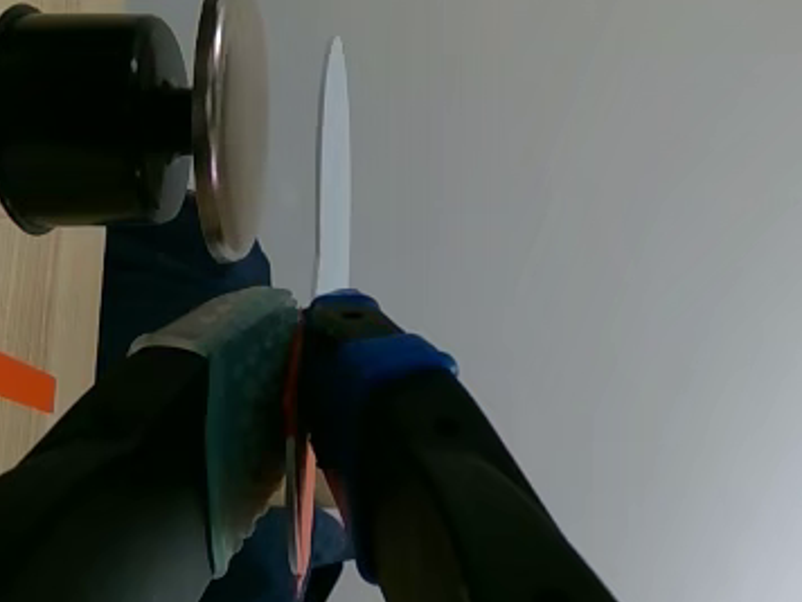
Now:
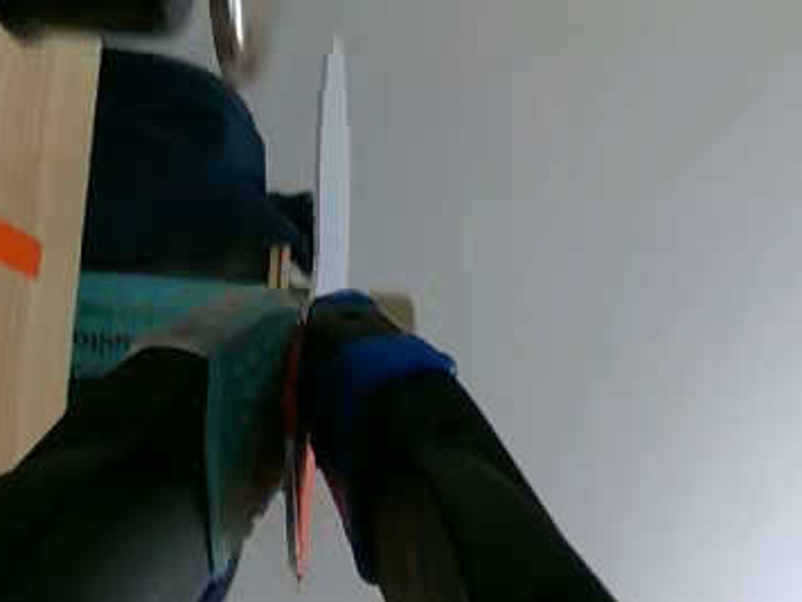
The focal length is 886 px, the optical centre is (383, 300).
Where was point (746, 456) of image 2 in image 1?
[776, 543]
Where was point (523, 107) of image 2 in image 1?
[519, 211]
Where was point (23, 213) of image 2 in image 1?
[38, 353]
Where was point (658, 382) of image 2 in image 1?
[678, 473]
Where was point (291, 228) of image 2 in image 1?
hidden
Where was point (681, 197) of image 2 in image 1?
[682, 287]
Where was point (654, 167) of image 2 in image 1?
[652, 261]
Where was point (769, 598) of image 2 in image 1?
out of view
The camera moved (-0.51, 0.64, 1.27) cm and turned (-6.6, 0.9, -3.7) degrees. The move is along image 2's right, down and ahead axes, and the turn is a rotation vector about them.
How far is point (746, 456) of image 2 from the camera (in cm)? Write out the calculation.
In image 1: (776, 543)
Lens distortion: small
Corrected for the turn = (776, 543) rotated by (6.6, -0.9, 3.7) degrees = (737, 458)
Disparity in x = 737 - 746 = -9 px, too small to triangulate
Estimated depth: about 119.7 cm
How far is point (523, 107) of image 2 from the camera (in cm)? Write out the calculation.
In image 1: (519, 211)
Lens distortion: small
Corrected for the turn = (519, 211) rotated by (6.6, -0.9, 3.7) degrees = (516, 115)
Disparity in y = 115 - 107 = 8 px, too small to triangulate
Estimated depth: about 90.2 cm
